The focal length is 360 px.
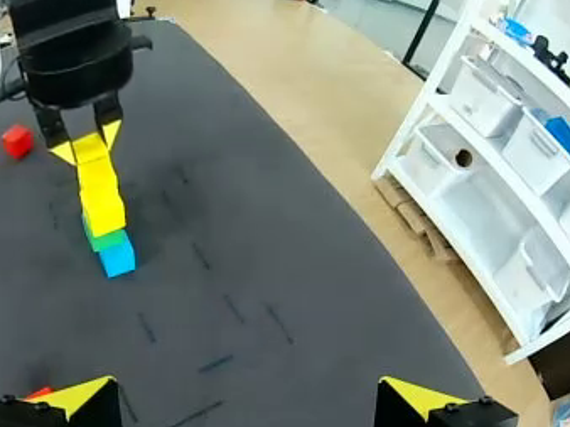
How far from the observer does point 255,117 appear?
0.55 metres

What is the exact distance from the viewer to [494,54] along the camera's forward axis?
4.611 feet

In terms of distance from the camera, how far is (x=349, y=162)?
5.842 ft

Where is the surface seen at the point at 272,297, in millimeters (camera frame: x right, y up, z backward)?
(-12, -85, -352)

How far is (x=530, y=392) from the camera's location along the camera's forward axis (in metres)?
1.19

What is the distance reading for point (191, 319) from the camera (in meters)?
0.31

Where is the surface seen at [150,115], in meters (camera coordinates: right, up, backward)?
(-0.194, 0.149, -0.489)

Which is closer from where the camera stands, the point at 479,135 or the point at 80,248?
the point at 80,248

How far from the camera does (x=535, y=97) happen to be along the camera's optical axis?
1302mm

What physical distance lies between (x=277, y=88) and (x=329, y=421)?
6.588ft

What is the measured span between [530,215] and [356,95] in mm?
1349

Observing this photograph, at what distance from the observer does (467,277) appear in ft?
4.98

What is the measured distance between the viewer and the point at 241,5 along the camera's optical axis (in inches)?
117.11

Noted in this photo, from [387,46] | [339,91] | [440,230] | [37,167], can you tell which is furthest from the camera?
[387,46]

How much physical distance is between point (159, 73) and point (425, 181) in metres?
1.28

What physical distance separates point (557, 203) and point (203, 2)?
3.09 meters

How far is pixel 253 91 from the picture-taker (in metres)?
1.96

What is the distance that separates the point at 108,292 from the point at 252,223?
17.7 centimetres

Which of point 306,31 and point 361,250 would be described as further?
point 306,31

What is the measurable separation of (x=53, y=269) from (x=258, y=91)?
6.021 ft

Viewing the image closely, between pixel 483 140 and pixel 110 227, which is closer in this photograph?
pixel 110 227

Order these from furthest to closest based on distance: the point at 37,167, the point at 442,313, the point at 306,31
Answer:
the point at 306,31 > the point at 442,313 > the point at 37,167

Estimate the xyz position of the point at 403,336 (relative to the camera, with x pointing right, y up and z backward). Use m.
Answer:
(0.135, -0.134, -0.365)
